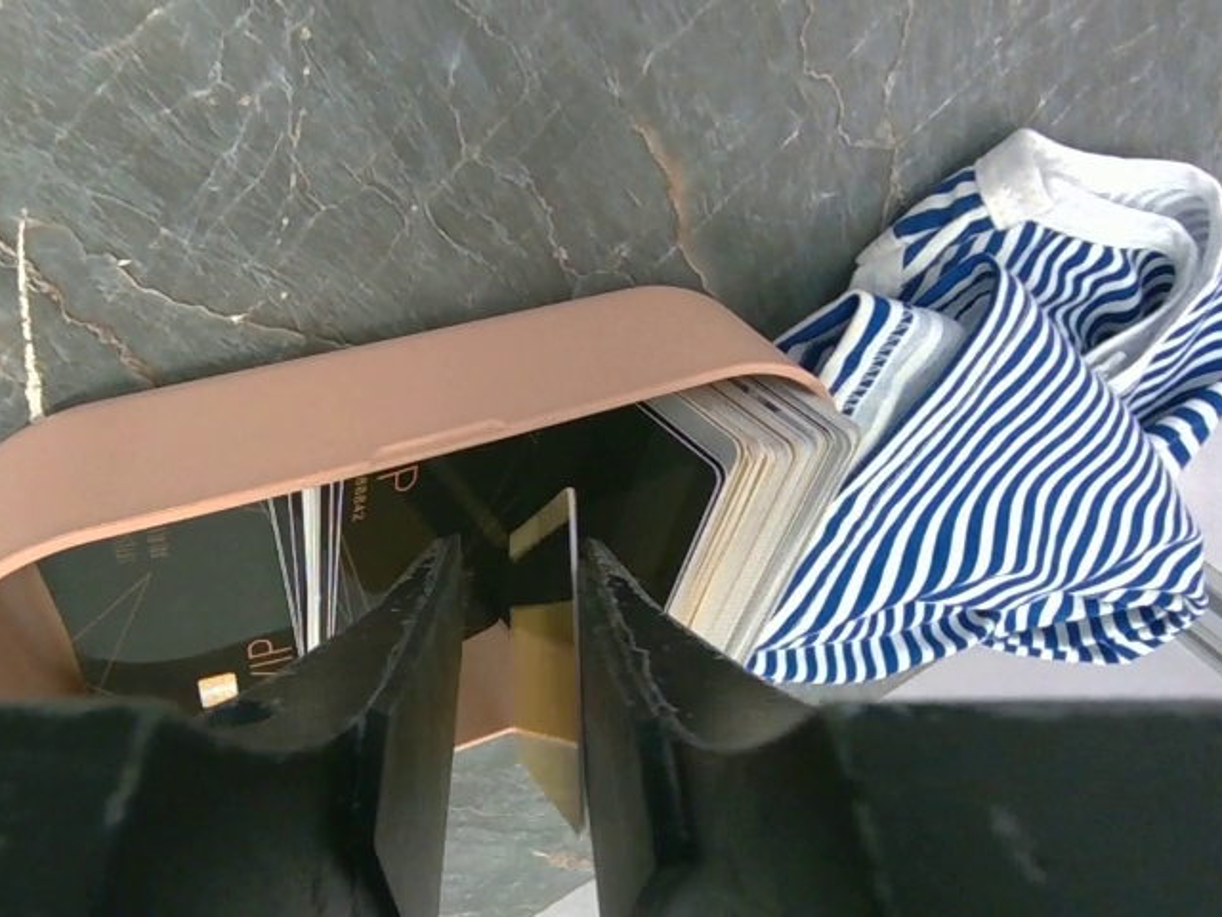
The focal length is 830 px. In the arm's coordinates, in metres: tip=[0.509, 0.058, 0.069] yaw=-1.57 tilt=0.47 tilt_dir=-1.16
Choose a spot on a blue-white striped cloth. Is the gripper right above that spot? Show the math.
Blue-white striped cloth: at (1032, 352)
Where the gripper would land: (446, 442)
Gap right in the image: about 0.155 m
Gap up in the image: about -0.008 m, after correcting for the viewing angle (in raw pixels, the point is above the landing spot)
Image right, in the arm's axes = (cos(yaw), sin(yaw)) = (cos(-1.57), sin(-1.57)) = (0.001, -1.000)
Image up, in the arm's axes = (-sin(yaw), cos(yaw)) = (1.000, 0.001)
Move = gap right * image right + gap up * image up = 0.155 * (0.001, -1.000) + (-0.008) * (1.000, 0.001) = (-0.008, -0.155) m
New position = tip + move = (0.509, 0.058) + (-0.008, -0.155) = (0.501, -0.097) m
Length of the move = sqrt((-0.008)^2 + (-0.155)^2) = 0.155 m
Lined up (within 0.02 m)? 0.155 >= 0.02, so no
